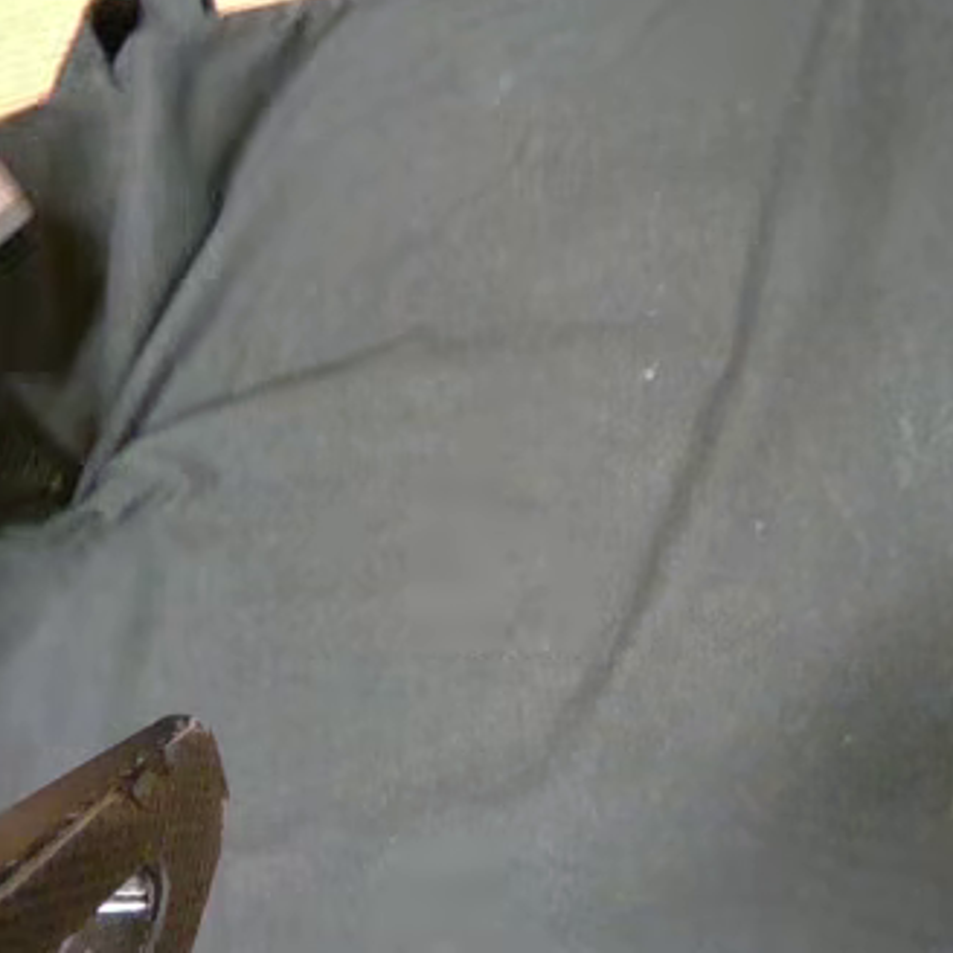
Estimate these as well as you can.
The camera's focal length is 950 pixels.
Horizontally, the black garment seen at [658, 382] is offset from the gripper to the right.
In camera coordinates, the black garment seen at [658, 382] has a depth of 29.8 cm.
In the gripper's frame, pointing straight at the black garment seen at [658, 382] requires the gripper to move down.
